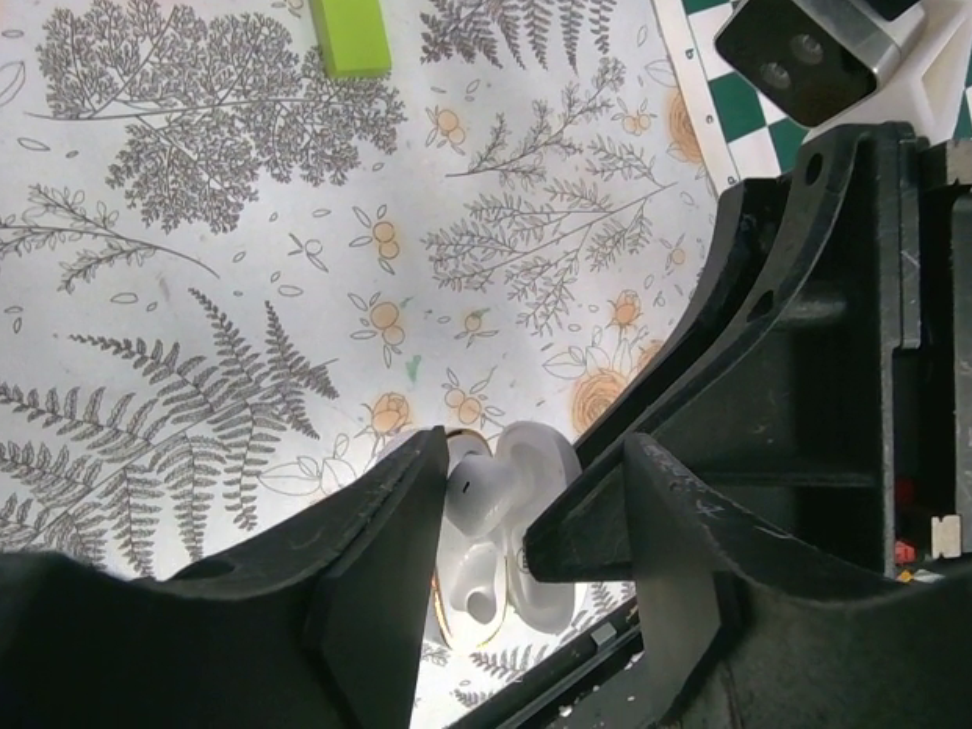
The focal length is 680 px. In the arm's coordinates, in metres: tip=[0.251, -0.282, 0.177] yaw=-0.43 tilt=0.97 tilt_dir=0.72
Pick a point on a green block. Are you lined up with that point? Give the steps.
Green block: at (356, 47)
Where the gripper would land if lowered vertically: (483, 432)
Gap right in the image ~ 0.003 m
Gap up in the image ~ 0.145 m
Image right, in the arm's axes = (cos(yaw), sin(yaw)) = (cos(-0.43), sin(-0.43)) = (0.909, -0.417)
Image up, in the arm's axes = (-sin(yaw), cos(yaw)) = (0.417, 0.909)
Move = gap right * image right + gap up * image up = 0.003 * (0.909, -0.417) + 0.145 * (0.417, 0.909) = (0.063, 0.131) m
New position = tip + move = (0.251, -0.282) + (0.063, 0.131) = (0.314, -0.151) m
Distance to move = sqrt(0.063**2 + 0.131**2) = 0.145 m
Lined up (within 0.02 m)? 0.145 >= 0.02, so no
